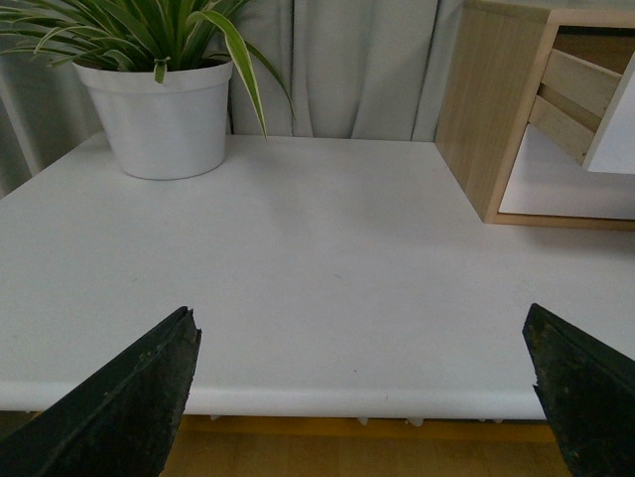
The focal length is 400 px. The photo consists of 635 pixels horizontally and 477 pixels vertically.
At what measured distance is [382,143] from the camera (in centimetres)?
67.0

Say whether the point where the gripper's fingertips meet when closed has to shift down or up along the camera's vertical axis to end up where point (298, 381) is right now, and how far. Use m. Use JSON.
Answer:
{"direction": "down", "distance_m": 0.073}

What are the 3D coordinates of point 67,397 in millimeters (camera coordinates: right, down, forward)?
(-43, 26, 67)

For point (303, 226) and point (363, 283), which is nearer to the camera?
point (363, 283)

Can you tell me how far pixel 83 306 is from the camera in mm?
316

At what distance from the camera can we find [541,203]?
1.406 feet

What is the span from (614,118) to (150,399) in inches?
12.77

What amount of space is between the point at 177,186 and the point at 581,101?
1.414 ft

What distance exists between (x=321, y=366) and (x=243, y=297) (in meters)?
0.095

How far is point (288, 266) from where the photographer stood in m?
0.370

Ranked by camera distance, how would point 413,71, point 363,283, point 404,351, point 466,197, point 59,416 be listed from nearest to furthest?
point 59,416, point 404,351, point 363,283, point 466,197, point 413,71

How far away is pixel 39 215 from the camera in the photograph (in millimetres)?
433

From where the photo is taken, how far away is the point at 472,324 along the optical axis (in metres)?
0.314

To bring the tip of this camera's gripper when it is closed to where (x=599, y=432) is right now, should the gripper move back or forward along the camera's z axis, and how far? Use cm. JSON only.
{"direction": "back", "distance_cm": 2.7}

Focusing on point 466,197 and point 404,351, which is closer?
point 404,351

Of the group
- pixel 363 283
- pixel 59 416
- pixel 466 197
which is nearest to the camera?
pixel 59 416

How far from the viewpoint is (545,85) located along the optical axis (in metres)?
0.353

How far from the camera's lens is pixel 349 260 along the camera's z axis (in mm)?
382

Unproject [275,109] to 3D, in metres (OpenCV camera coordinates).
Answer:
(-0.068, -0.217, 0.640)

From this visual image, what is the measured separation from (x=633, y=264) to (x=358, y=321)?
0.966 feet

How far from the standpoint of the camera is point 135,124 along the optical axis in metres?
0.461

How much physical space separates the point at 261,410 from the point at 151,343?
0.647 feet

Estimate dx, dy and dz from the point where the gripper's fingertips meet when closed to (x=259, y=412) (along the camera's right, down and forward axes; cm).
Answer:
(-4.8, 9.2, 15.7)

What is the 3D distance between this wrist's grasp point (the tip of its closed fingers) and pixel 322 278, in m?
0.256

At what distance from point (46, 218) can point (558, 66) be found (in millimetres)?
524

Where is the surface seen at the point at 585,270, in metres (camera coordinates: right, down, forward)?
(0.260, 0.026, 0.379)

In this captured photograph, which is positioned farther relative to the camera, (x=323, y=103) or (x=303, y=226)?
(x=323, y=103)
